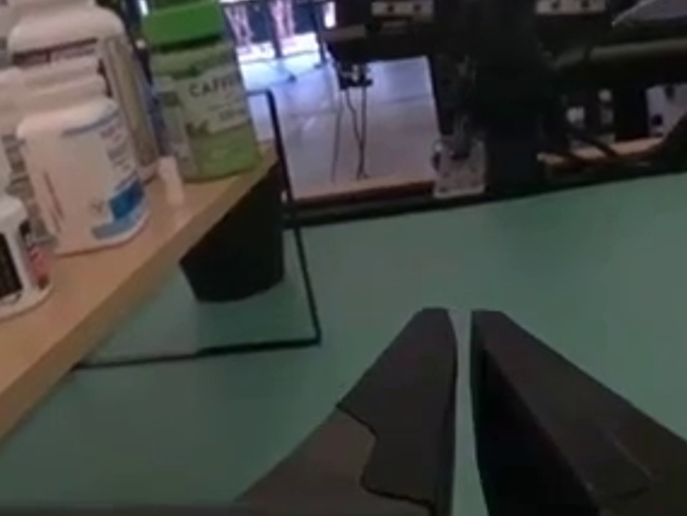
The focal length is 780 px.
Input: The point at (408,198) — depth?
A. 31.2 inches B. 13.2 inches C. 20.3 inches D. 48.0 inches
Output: A. 31.2 inches
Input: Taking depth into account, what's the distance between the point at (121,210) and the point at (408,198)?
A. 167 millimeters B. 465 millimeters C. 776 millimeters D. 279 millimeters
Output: B. 465 millimeters
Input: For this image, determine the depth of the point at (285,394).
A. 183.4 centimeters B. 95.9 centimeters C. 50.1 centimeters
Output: C. 50.1 centimeters
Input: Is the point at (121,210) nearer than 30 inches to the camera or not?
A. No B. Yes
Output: B. Yes
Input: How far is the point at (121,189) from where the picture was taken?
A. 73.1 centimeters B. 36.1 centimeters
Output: B. 36.1 centimeters
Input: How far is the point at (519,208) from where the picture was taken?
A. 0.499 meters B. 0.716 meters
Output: B. 0.716 meters
